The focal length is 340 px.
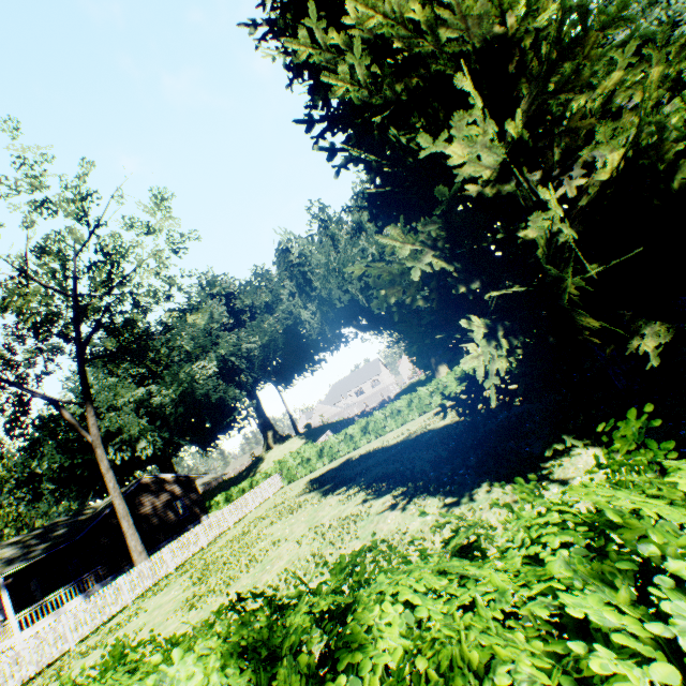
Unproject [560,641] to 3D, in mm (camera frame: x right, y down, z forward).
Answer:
(730, 1004, 1153)

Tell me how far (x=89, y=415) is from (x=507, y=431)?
2189 cm

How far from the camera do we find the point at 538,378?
27.4 ft

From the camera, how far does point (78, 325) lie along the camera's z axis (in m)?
19.5

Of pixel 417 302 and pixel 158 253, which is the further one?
pixel 158 253

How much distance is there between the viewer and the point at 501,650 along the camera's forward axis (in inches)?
45.0

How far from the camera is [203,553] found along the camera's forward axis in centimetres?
1914

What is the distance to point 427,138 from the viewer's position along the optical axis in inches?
239

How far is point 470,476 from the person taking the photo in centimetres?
873

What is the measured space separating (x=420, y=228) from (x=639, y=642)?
20.9 feet

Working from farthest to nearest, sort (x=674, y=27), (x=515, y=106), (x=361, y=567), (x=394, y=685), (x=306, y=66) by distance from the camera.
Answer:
(x=674, y=27)
(x=306, y=66)
(x=515, y=106)
(x=361, y=567)
(x=394, y=685)

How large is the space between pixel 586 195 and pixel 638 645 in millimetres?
7036

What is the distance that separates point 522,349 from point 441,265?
223 centimetres

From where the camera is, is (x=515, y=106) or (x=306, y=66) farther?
(x=306, y=66)

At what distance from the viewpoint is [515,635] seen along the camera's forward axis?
1.14 m

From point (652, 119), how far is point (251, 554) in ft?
52.8

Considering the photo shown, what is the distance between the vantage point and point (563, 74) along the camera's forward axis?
17.5ft

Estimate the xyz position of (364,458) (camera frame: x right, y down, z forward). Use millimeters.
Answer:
(1344, 7049, 20984)

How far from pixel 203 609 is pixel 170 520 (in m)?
23.9

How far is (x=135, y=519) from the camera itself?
2742cm

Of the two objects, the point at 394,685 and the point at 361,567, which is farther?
the point at 361,567

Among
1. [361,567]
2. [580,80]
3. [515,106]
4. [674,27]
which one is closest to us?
[361,567]

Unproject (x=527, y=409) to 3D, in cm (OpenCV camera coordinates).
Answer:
(636, 230, 1180)
